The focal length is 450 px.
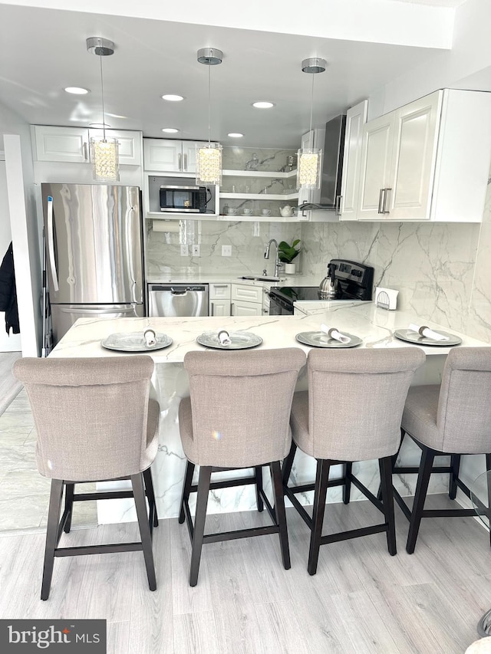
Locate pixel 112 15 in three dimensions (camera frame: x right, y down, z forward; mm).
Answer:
(-570, -1335, 1946)

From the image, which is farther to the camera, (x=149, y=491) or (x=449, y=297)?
(x=449, y=297)

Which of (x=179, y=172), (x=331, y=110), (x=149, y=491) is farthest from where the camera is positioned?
(x=179, y=172)

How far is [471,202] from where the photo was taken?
2420mm

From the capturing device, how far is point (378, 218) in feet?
9.55

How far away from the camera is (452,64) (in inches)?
89.1

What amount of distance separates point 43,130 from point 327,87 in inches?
108

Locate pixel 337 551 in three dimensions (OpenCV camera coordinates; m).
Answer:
(0.43, 1.06, 2.14)

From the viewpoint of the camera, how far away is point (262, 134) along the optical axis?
434 cm

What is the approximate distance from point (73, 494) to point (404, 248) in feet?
8.44

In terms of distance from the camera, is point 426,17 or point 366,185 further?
point 366,185

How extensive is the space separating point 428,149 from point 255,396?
66.1 inches

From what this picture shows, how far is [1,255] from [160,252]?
164cm

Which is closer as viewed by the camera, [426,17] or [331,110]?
[426,17]

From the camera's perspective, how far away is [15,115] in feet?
12.3

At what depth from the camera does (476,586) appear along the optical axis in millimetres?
1942

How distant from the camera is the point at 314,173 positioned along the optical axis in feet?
7.60

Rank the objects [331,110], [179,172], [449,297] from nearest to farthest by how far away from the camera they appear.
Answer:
[449,297], [331,110], [179,172]

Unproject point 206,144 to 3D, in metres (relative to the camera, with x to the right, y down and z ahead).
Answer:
(-0.19, -0.89, 2.20)

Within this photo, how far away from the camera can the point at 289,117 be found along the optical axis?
3.66 m

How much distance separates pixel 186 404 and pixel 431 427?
43.0 inches

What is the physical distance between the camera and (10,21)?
2.02 metres

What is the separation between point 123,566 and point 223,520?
1.79ft
